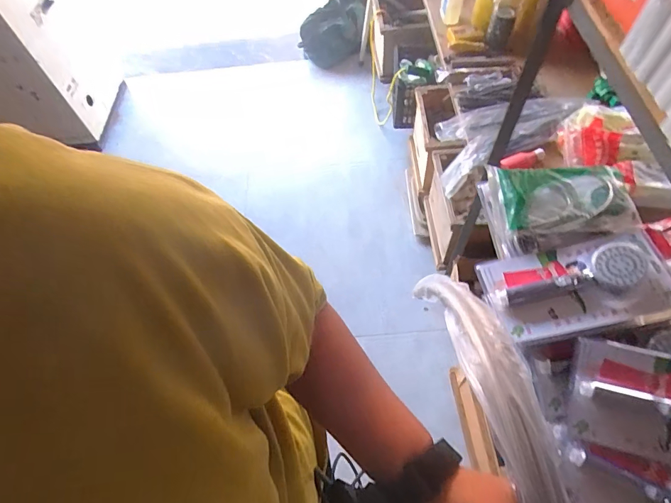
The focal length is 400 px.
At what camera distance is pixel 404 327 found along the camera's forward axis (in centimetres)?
142.2

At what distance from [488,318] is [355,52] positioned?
2186mm

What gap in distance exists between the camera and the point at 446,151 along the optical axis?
1326mm

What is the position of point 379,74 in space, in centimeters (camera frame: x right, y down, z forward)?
(21.8, -87.2, 198.2)

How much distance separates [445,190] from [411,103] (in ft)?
2.62

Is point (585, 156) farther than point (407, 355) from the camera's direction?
No

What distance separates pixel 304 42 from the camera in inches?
88.64

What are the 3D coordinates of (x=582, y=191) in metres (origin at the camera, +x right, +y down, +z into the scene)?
(0.498, -0.121, 0.799)

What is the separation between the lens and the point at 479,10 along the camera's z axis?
132.1 cm

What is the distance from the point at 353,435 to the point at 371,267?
1.40 metres

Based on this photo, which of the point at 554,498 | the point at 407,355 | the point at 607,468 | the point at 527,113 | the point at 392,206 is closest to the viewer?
the point at 554,498

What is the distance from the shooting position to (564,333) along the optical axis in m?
0.68

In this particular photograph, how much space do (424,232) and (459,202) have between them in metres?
0.24

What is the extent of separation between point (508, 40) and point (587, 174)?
0.70 metres

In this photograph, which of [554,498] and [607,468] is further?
[607,468]

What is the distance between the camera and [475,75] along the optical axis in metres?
1.20

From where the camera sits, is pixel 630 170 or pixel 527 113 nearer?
pixel 630 170

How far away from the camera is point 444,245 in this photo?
133.2 cm

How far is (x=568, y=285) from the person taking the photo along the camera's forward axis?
2.284ft

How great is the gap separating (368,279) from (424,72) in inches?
34.26

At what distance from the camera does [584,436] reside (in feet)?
2.08

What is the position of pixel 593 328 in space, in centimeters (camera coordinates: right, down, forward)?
(43.9, 13.2, 66.8)

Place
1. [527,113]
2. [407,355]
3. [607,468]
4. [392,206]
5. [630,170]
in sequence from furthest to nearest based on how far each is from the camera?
[392,206], [407,355], [527,113], [630,170], [607,468]
